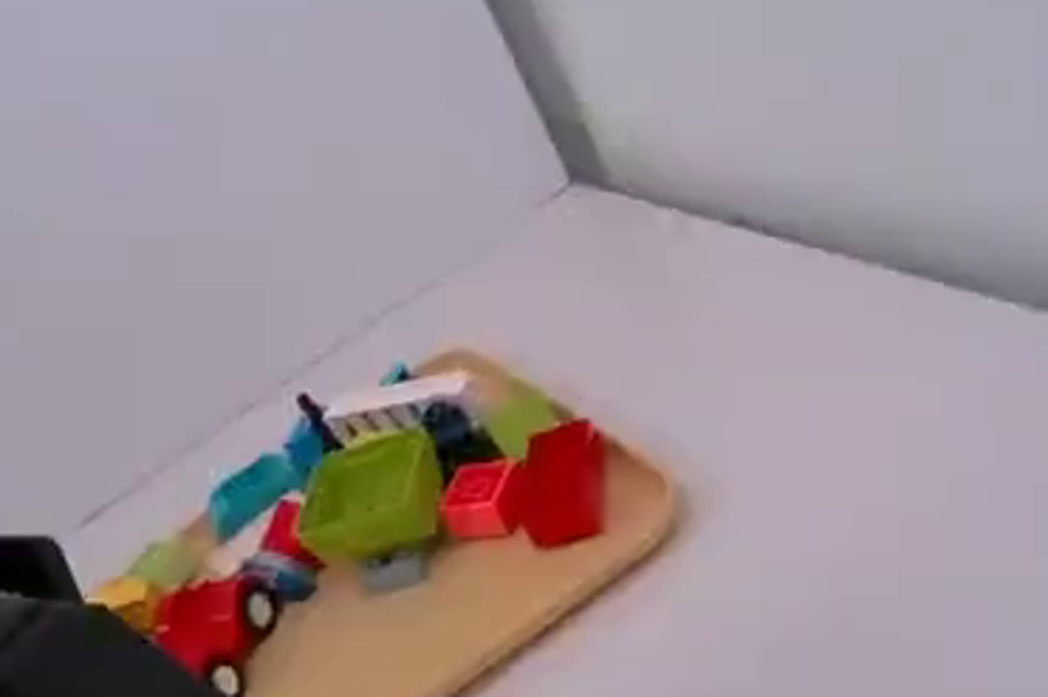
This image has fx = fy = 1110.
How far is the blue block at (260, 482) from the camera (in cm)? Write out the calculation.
Actual size ~ 5.6 cm
Opposite edges: (211, 521), (287, 462)
Size in the image = sqrt((287 - 211)**2 + (521 - 462)**2) = 96 px
Distance = focal length * actual size / size in the image = 1110 * 5.6 / 96 = 64.8 cm
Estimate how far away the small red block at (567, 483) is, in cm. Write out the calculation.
Actual size ~ 3.6 cm
Opposite edges: (524, 483), (603, 483)
Size in the image = 603 - 524 = 79 px
Distance = focal length * actual size / size in the image = 1110 * 3.6 / 79 = 50.6 cm
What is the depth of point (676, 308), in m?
0.626
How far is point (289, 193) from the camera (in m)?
0.771
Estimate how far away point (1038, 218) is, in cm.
48.1
